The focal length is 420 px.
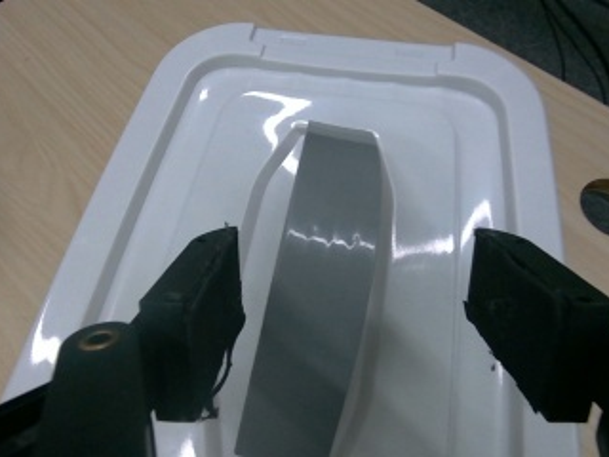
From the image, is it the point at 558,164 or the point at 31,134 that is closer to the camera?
the point at 558,164

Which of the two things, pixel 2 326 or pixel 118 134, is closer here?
pixel 2 326

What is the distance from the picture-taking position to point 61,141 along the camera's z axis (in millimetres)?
342

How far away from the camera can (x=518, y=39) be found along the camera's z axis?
1.218 meters

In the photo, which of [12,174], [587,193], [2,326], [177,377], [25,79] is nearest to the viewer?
[177,377]

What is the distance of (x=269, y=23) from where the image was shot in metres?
0.388

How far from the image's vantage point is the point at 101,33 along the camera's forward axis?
1.293ft

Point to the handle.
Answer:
(328, 286)

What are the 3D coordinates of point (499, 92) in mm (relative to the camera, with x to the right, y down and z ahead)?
(92, -64, 191)

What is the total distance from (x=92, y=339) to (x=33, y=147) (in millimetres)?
342

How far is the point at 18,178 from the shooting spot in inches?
12.92

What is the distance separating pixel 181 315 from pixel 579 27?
1.574m

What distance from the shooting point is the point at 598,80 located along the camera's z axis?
1.132 metres

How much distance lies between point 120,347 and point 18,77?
41.6cm

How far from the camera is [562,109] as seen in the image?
329 millimetres

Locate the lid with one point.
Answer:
[206, 143]

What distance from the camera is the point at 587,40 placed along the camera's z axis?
120.0 cm

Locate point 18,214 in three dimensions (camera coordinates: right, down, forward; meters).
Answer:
(-0.213, -0.011, 0.314)

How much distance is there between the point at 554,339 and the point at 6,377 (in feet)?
1.011
